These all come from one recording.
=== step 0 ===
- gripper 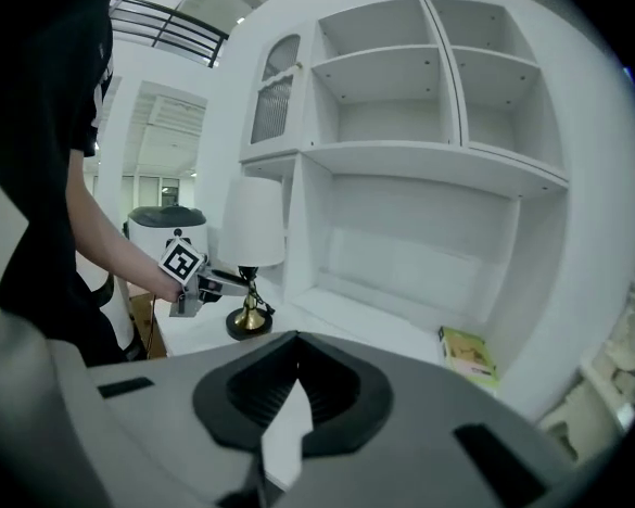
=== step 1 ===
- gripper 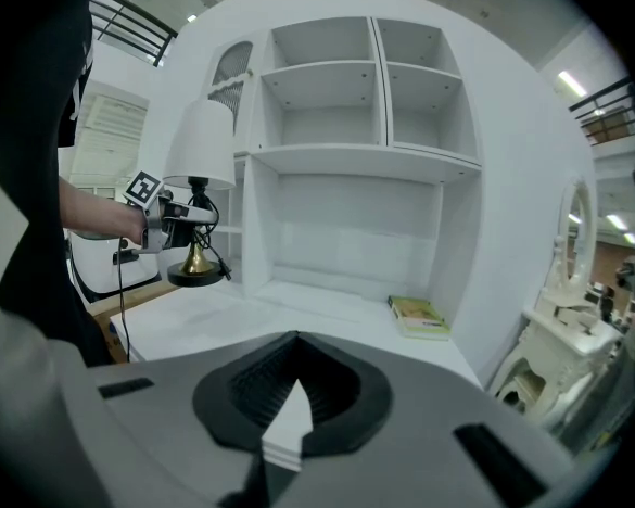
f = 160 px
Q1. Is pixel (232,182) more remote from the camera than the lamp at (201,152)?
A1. yes

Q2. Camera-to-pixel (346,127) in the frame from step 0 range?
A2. 56.9 cm

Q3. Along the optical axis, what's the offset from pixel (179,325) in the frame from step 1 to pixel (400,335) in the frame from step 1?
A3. 9.3 cm

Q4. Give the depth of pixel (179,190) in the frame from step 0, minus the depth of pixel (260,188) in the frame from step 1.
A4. 241.1 cm

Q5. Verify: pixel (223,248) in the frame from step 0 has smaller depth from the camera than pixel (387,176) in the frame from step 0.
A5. yes

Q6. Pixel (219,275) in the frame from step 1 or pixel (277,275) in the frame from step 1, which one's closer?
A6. pixel (219,275) in the frame from step 1

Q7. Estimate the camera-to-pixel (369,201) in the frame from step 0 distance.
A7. 58.9 cm

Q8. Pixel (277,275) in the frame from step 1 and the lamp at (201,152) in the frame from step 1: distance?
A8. 57.7 cm

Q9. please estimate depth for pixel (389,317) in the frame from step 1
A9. 53.0 cm

